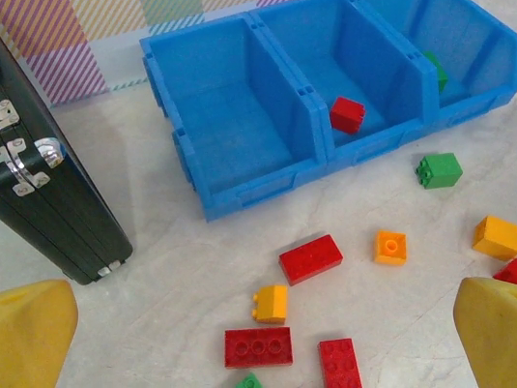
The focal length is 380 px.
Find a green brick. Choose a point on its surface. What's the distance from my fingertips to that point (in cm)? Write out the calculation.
Where the fingertips would meet: pixel (264, 300), depth ≈ 9.3 cm
Green brick: pixel (439, 170), depth ≈ 46.3 cm
Ahead = object depth - fingertip depth = 46.3 - 9.3 = 37.0 cm
Right of the fingertips ≈ 21.7 cm
Down from the fingertips ≈ -1.8 cm
Distance = sqrt(ahead^2 + right^2 + down^2) = sqrt(37.0^2 + 21.7^2 + (-1.8)^2) = 42.9 cm
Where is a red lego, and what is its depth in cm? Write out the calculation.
Location: (301, 262)
Edge pixels: (283, 271), (336, 247)
Size in pixels = sqrt((336 - 283)^2 + (271 - 247)^2) = 58 px
True size ≈ 6.4 cm
Depth = focal length * true size / size in pixels = 380 * 6.4 / 58 = 41.9 cm
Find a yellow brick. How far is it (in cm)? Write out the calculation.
Location: (500, 238)
Edge pixels: (493, 257), (507, 221)
Size in pixels = sqrt((507 - 493)^2 + (257 - 221)^2) = 39 px
True size ≈ 4.3 cm
Depth = focal length * true size / size in pixels = 380 * 4.3 / 39 = 41.9 cm
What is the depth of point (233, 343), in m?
0.362
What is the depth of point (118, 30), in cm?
54.7
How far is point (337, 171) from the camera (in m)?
0.503
